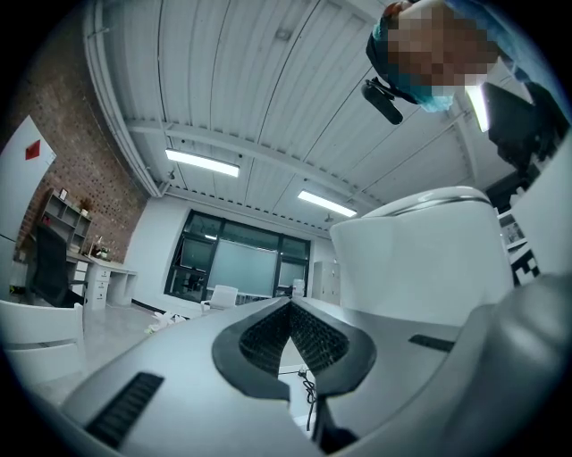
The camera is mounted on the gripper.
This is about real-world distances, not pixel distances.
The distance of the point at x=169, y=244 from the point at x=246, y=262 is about 188cm.
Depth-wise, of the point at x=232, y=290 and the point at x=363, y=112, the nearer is the point at x=363, y=112.
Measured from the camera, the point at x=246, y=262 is 325cm away.
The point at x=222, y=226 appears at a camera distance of 329cm.
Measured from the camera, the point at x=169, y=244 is 245cm away.
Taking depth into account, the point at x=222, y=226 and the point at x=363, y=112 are 358cm apart.
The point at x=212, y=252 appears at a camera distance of 300cm.
